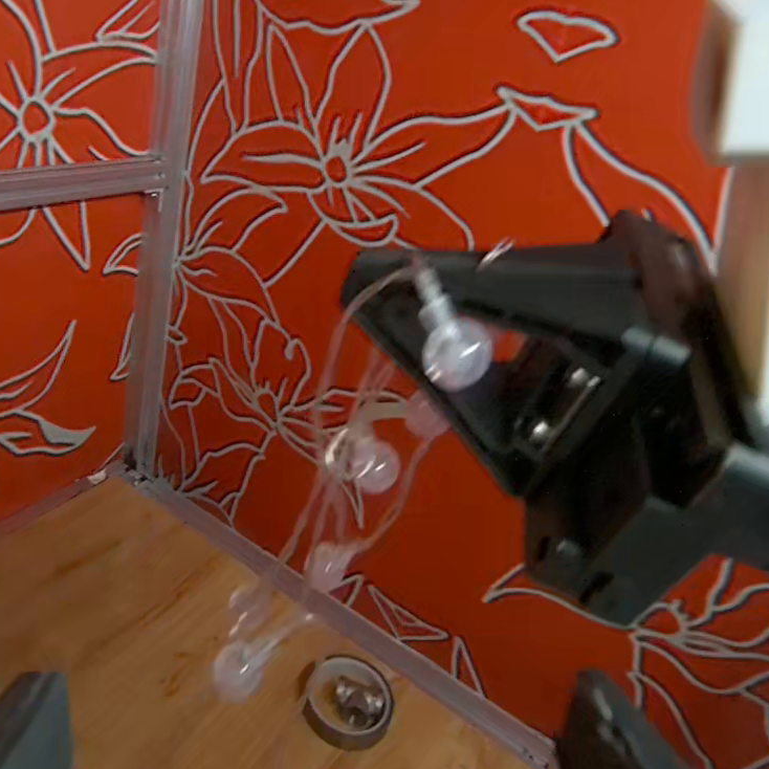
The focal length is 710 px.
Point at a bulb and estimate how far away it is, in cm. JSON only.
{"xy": [456, 346], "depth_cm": 20.0}
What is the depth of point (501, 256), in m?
0.21
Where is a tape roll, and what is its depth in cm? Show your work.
Position in the image: (351, 704)
Opposite edges: (305, 689), (392, 716)
Apparent span = √((392 - 305)² + (716 - 689)²) = 91 px
Physical span ≈ 8.9 cm
Distance = focal length · physical span / apparent span = 710 · 8.9 / 91 = 69.4 cm
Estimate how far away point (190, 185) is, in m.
0.89
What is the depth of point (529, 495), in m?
0.22
